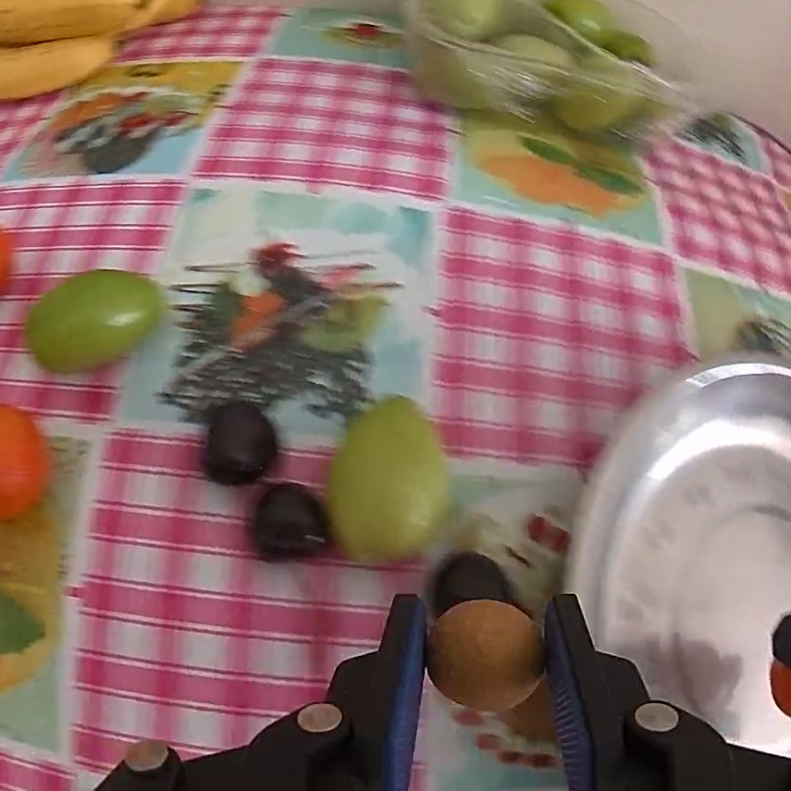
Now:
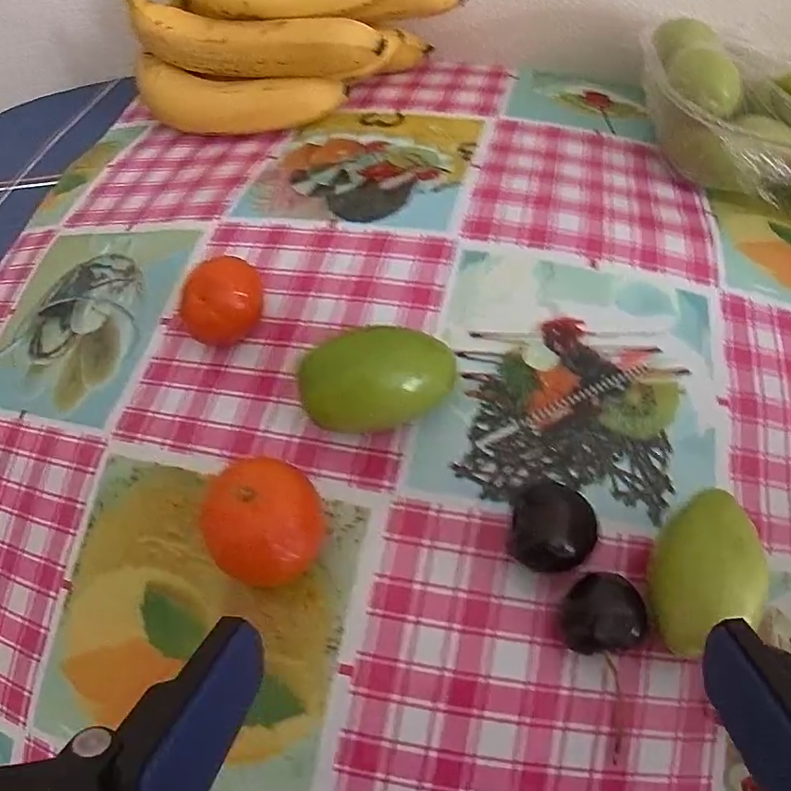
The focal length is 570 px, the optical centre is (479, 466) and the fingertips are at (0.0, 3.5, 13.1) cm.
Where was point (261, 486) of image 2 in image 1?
out of view
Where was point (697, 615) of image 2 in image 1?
[361, 518]
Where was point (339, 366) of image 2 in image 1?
[56, 312]
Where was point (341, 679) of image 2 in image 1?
[71, 601]
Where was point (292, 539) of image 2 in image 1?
[16, 474]
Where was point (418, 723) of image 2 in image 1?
[136, 638]
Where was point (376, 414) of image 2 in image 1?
[88, 351]
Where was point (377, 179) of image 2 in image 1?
[130, 130]
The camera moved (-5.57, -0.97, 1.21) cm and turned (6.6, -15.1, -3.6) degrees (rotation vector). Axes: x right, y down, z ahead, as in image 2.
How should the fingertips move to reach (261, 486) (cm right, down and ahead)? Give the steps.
Same point in image 1: out of view, so can't triangulate
Depth: about 16.1 cm
Right of the camera: about -6.5 cm
Down from the camera: about 0.6 cm
From the fingertips = (right, down, depth) - fingertips = (-6.5, 0.6, 16.1) - (0.0, 3.5, 13.1) = (-6.5, -2.9, 3.0) cm
Between the fingers? no
